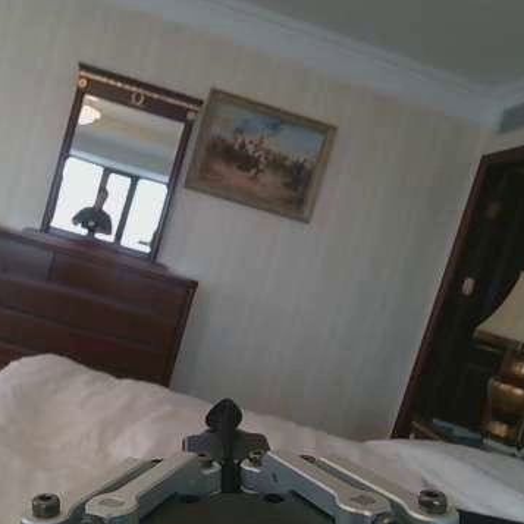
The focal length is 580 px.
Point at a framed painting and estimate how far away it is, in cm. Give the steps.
Position in the image: (260, 156)
Edge pixels: (198, 137), (322, 174)
Apparent size = sqrt((322 - 198)**2 + (174 - 137)**2) = 129 px
Real size ~ 79.5 cm
Distance from the camera = focal length * real size / apparent size = 580 * 79.5 / 129 = 357.4 cm
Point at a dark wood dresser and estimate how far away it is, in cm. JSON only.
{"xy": [44, 292], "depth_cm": 303.1}
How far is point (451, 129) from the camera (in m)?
3.611
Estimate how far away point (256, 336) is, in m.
3.656
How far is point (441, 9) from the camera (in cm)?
286.9
